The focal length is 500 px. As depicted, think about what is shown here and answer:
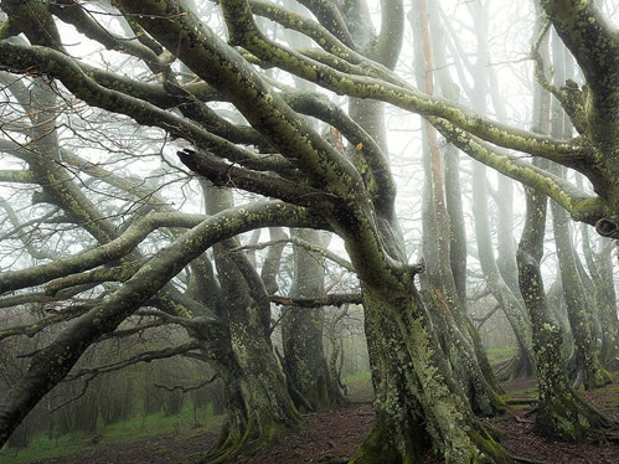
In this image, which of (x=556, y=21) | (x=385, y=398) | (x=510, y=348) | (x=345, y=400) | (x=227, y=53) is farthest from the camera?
(x=510, y=348)

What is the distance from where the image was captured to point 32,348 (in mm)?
12873

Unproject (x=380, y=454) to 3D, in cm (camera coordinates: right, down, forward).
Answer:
(69, 204, 468)

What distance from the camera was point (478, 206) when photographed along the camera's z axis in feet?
48.6

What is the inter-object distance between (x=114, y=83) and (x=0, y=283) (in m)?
1.80

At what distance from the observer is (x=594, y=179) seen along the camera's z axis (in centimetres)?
389

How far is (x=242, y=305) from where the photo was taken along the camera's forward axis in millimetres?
8496

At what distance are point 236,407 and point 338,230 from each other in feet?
17.8

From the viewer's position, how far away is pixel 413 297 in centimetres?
439

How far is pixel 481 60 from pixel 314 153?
13910 millimetres

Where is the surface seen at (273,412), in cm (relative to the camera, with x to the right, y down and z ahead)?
(-49, 281, 817)

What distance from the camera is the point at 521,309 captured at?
1128 centimetres

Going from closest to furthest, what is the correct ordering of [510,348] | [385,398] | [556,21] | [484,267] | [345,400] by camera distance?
[556,21] < [385,398] < [345,400] < [484,267] < [510,348]

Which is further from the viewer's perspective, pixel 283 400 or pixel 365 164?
pixel 283 400

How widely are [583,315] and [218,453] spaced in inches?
261

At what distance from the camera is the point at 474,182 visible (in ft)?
49.3

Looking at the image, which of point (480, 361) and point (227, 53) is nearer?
point (227, 53)

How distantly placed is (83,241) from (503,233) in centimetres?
1042

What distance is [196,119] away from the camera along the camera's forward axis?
3.31 meters

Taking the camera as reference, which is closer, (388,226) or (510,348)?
(388,226)

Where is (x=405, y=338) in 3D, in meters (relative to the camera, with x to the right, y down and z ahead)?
(0.90, 0.96, 4.53)

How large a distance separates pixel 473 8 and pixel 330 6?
10.9 meters

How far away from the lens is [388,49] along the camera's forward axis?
673 cm
